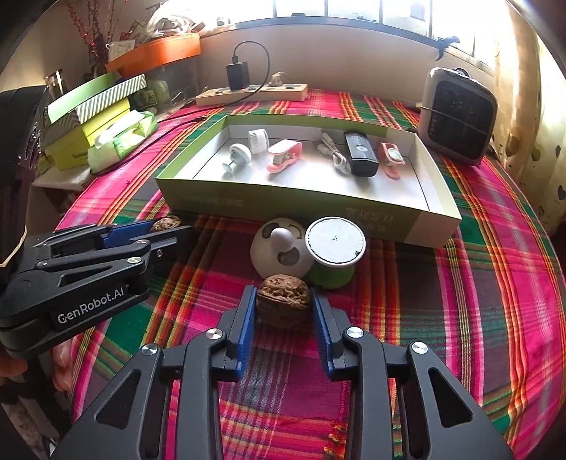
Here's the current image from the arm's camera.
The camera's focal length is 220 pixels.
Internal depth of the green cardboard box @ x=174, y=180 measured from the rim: 36 mm
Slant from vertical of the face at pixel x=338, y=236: 88°
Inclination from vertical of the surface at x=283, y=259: 69°
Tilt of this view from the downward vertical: 41°
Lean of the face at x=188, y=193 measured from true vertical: 0°
